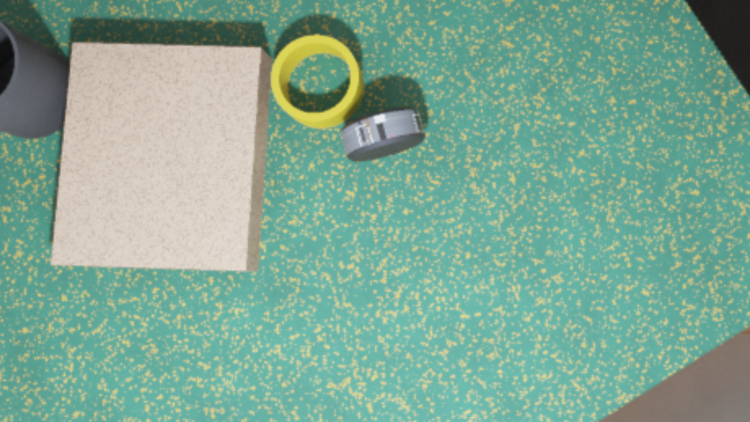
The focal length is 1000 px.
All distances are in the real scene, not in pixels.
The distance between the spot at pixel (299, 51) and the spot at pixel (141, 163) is 7.9 in.
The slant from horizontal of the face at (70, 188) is 0°.
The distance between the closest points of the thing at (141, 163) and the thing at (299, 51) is 0.4 in.
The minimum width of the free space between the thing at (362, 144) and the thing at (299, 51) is 0.6 in.
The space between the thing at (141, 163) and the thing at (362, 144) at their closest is 3.4 in.
